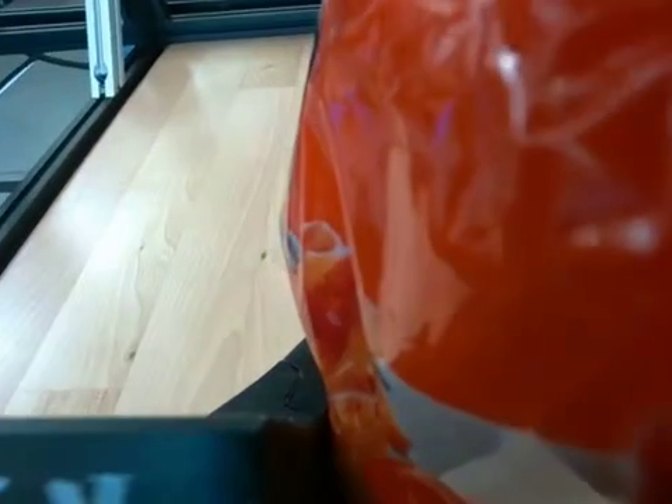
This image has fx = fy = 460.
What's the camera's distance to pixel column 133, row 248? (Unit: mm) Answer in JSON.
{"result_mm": 251}

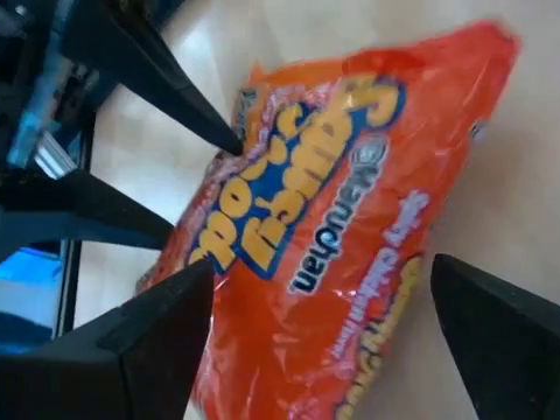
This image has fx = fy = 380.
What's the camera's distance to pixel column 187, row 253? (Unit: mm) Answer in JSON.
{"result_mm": 148}

